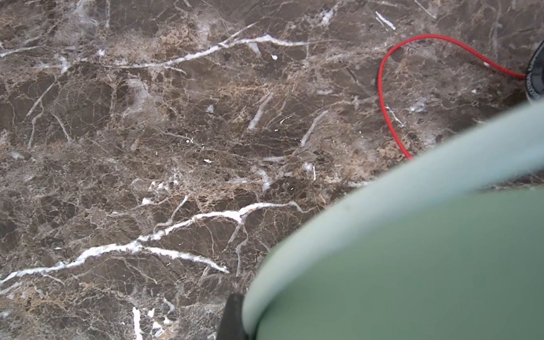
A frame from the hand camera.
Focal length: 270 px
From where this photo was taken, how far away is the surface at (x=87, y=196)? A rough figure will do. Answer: 25 cm
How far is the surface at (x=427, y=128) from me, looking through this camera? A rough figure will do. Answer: 26 cm
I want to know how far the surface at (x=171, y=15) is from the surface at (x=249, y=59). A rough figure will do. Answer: 10 cm
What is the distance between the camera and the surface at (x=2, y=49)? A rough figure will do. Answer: 28 cm
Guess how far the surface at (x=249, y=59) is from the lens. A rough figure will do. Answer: 27 cm
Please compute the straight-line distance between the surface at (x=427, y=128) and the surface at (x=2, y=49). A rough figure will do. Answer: 46 cm
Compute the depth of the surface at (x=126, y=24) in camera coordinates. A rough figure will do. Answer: 28 cm
